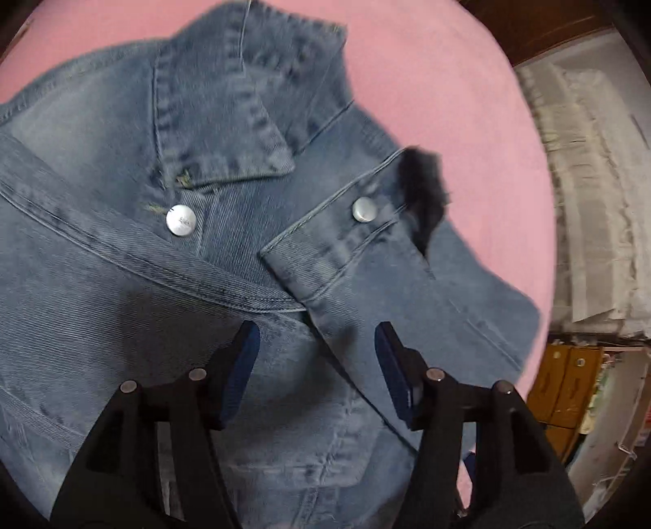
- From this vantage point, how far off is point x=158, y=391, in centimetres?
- Its depth is about 6.4 centimetres.
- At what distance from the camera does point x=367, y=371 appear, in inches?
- 5.8 inches from the camera.
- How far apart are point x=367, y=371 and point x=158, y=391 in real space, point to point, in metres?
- The distance is about 0.122 metres.
